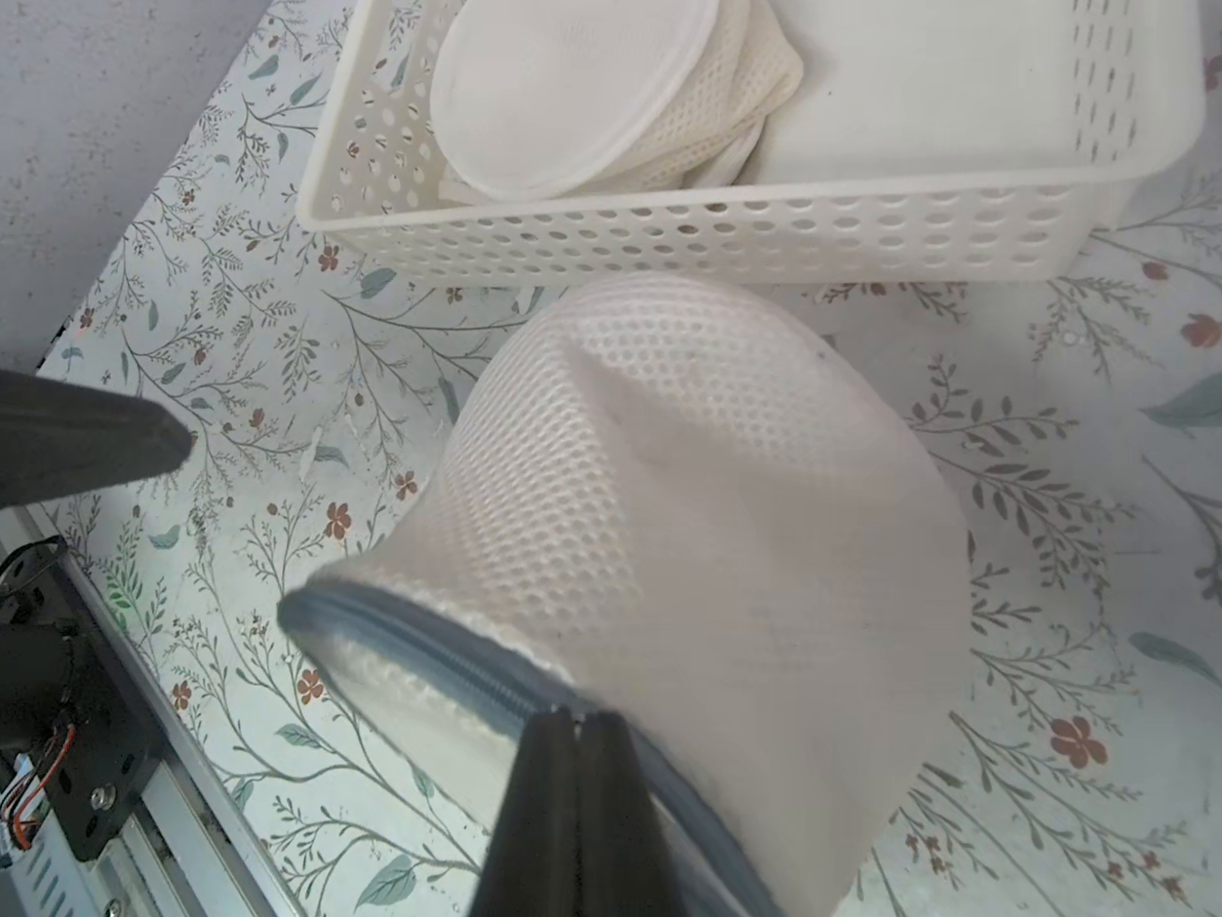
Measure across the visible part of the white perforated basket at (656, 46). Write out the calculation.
Actual size ≈ 34.6 cm
Edges: (344, 46), (1199, 46)
Apparent size = 1199 - 344 = 855 px
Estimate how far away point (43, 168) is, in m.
0.555
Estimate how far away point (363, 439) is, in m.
0.371
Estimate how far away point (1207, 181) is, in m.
0.241
